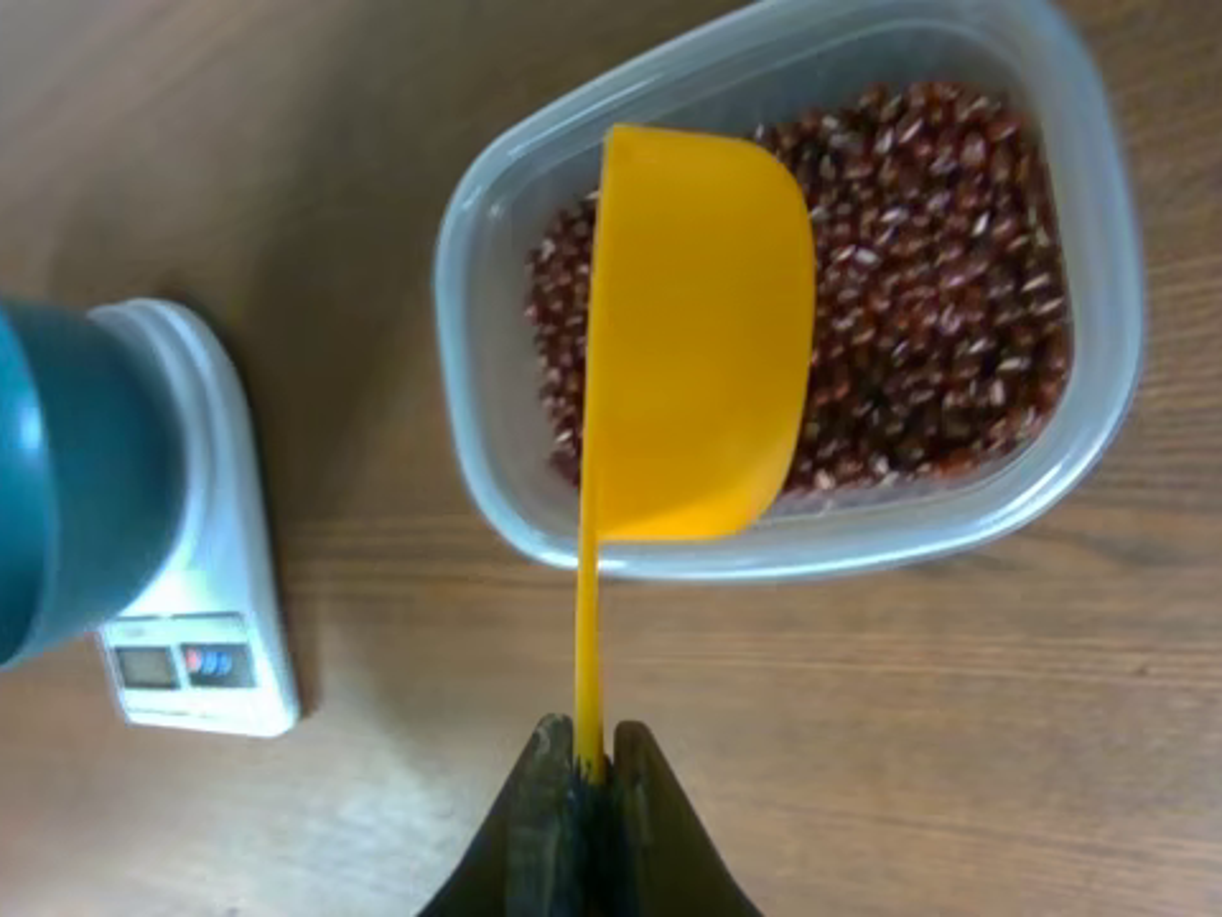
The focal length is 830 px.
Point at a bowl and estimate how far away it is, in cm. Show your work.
Pixel: (80, 543)
Opposite edges: (34, 306), (34, 653)
Span in the image = 653 - 306 = 347 px
Real span ≈ 14.1 cm
Distance = focal length * real span / span in the image = 830 * 14.1 / 347 = 33.7 cm
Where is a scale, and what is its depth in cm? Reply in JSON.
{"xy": [197, 661], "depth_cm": 41.5}
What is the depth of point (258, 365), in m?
0.402
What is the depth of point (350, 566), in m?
0.373
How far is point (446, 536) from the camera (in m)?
0.338
